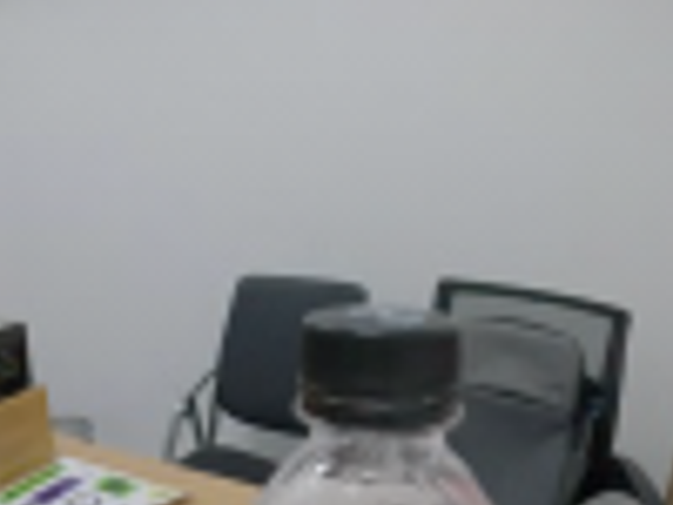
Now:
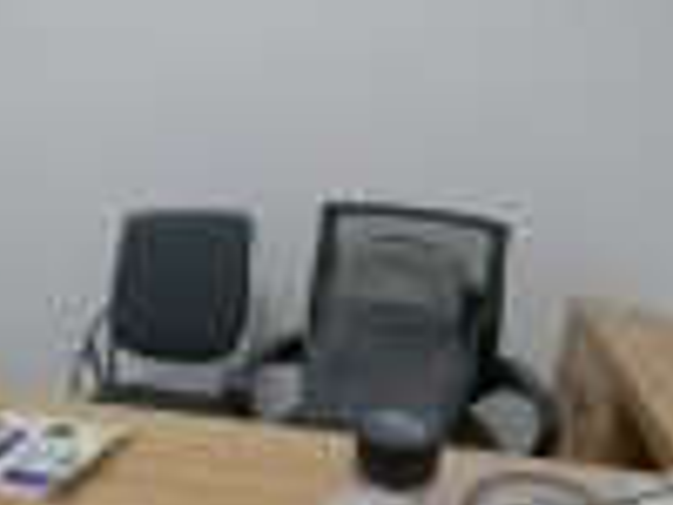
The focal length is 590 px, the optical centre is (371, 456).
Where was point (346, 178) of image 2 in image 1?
[461, 255]
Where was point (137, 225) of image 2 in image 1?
[248, 289]
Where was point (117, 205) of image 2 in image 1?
[232, 267]
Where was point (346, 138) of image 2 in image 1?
[466, 214]
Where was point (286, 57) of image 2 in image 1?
[405, 126]
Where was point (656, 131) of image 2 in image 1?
out of view
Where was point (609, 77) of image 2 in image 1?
out of view
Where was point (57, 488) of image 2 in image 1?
out of view
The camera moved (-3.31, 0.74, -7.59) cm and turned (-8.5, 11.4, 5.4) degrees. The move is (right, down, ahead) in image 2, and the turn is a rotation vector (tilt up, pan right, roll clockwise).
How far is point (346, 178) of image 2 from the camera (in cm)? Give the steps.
In image 1: (461, 255)
Lens distortion: too large to triangulate
Depth by eye: about 148.6 cm
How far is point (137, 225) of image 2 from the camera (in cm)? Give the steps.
In image 1: (248, 289)
Lens distortion: too large to triangulate
Depth by eye: about 137.8 cm
